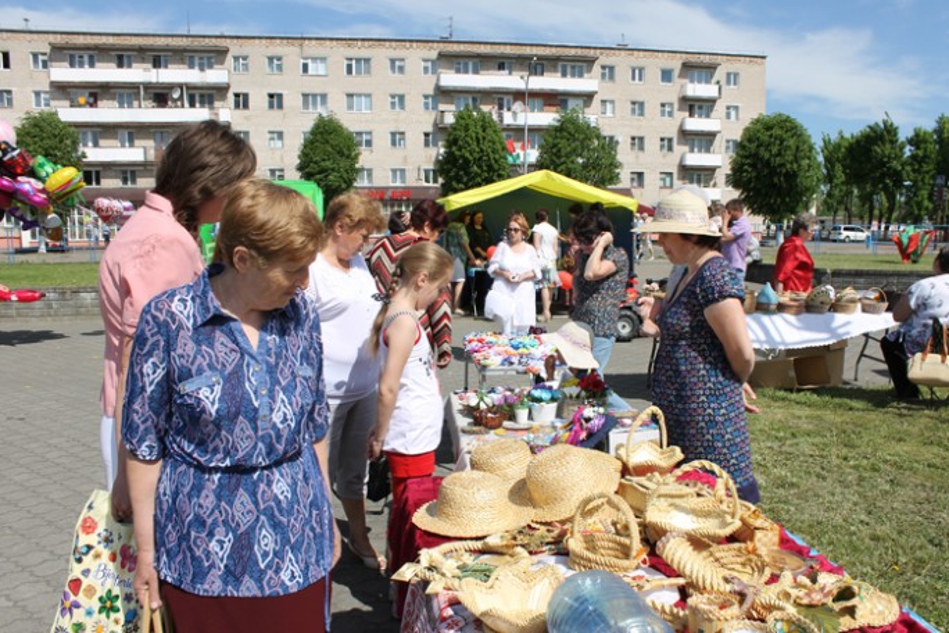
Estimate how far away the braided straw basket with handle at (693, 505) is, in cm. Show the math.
Endpoints: (644, 510), (741, 510)
Actual size ≈ 29.9 cm
Size in the image = 741 - 644 = 97 px
Focal length ≈ 750 px
Depth = focal length * actual size / size in the image = 750 * 29.9 / 97 = 231.2 cm
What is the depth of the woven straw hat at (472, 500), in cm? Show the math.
Endpoints: (412, 515), (533, 515)
Actual size ≈ 40.7 cm
Size in the image = 533 - 412 = 121 px
Depth = focal length * actual size / size in the image = 750 * 40.7 / 121 = 252.3 cm
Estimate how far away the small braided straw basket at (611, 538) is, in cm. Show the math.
Endpoints: (564, 547), (645, 547)
Actual size ≈ 23.7 cm
Size in the image = 645 - 564 = 81 px
Depth = focal length * actual size / size in the image = 750 * 23.7 / 81 = 219.4 cm
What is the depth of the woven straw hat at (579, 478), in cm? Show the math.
Endpoints: (524, 478), (620, 478)
Actual size ≈ 32.6 cm
Size in the image = 620 - 524 = 96 px
Depth = focal length * actual size / size in the image = 750 * 32.6 / 96 = 254.7 cm
